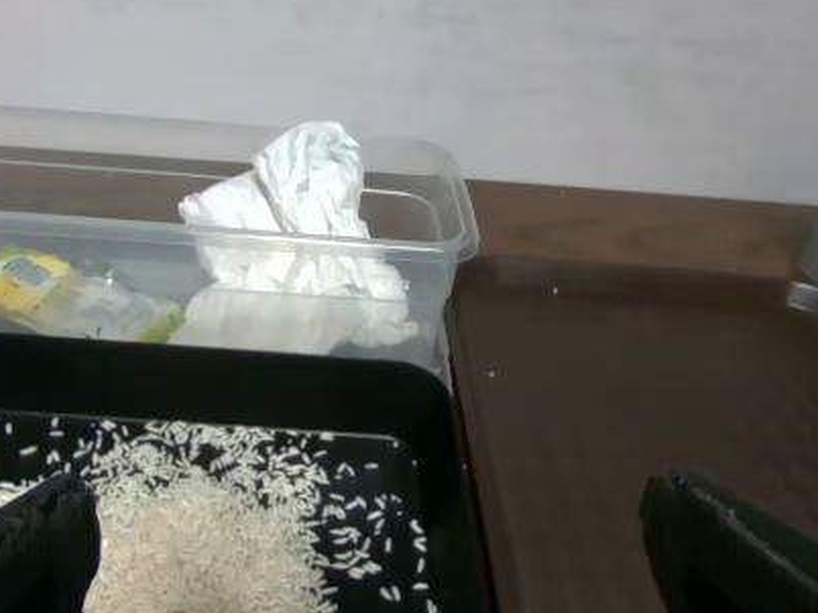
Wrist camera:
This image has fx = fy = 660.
How far ahead of your fingertips is the tray seen at <639, 373>, counting only the way the gripper faces? Measure in cm.
Answer: Approximately 26 cm.
Need the left-right offset of the tray seen at <639, 373> wrt the fingertips. Measure in cm.
Answer: 16 cm to the right.
